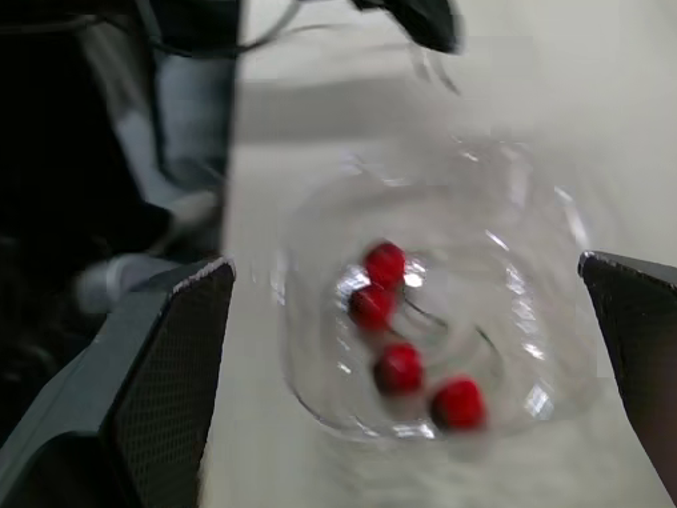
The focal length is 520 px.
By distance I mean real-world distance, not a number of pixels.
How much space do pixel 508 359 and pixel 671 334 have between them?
0.25 m

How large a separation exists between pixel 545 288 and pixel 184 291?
28.8 centimetres

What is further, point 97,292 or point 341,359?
point 97,292

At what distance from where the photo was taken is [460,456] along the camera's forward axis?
0.935ft

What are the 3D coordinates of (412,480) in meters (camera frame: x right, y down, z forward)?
(0.040, 0.122, 0.283)

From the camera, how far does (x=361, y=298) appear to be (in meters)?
0.33

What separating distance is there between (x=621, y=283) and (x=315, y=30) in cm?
46.5

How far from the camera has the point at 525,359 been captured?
0.30 m

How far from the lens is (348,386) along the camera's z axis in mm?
315

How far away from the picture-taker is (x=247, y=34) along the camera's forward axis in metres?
0.51

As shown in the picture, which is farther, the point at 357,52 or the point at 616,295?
the point at 357,52

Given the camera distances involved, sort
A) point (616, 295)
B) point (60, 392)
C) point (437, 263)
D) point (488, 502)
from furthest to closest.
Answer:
point (437, 263) > point (488, 502) > point (616, 295) > point (60, 392)

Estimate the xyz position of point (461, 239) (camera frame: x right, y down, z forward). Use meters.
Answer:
(0.084, -0.010, 0.353)

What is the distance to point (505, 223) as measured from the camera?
0.35 metres

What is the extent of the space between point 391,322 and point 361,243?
0.06 m

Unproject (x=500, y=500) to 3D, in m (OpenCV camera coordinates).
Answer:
(0.084, 0.128, 0.271)

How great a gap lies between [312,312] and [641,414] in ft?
0.90

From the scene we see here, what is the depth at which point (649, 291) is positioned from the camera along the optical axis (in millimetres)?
77

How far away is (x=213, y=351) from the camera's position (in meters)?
0.09

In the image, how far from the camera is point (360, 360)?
0.32 m

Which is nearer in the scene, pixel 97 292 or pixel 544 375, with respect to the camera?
pixel 544 375

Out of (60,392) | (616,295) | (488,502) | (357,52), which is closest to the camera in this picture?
(60,392)
